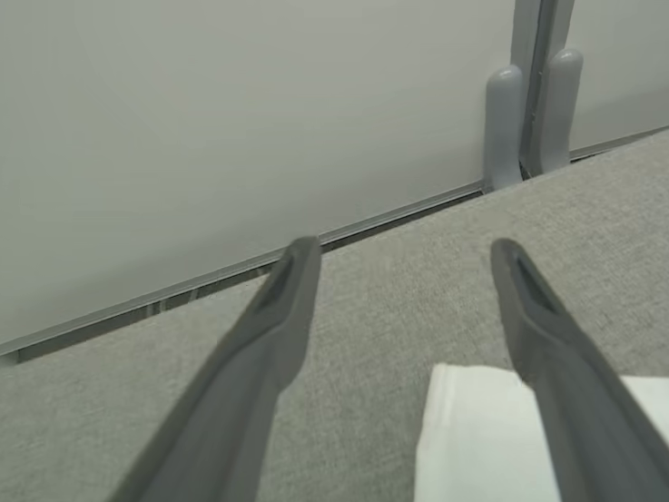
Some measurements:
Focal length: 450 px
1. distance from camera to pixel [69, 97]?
The depth is 37.1 centimetres.
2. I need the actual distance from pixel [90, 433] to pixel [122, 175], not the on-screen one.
31.3 centimetres
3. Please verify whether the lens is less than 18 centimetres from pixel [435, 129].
nope
